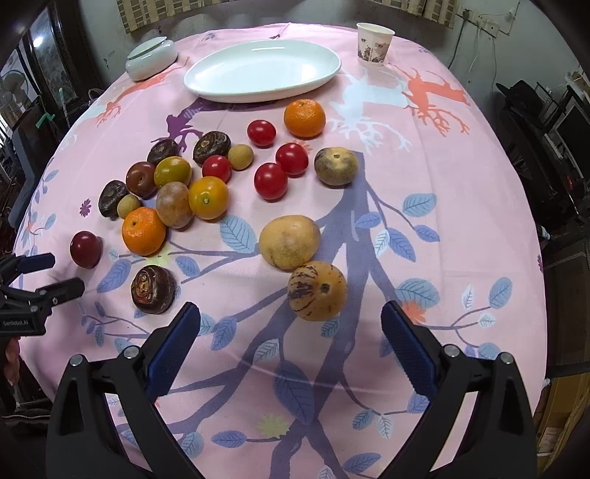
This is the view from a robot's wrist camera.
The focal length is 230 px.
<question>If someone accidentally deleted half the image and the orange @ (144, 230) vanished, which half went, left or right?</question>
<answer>Left.</answer>
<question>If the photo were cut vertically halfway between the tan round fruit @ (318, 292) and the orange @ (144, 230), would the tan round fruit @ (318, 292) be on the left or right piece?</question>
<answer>Right.</answer>
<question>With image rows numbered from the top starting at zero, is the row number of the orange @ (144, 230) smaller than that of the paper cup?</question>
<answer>No.</answer>
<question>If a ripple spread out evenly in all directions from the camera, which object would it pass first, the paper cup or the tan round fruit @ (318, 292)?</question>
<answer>The tan round fruit.</answer>
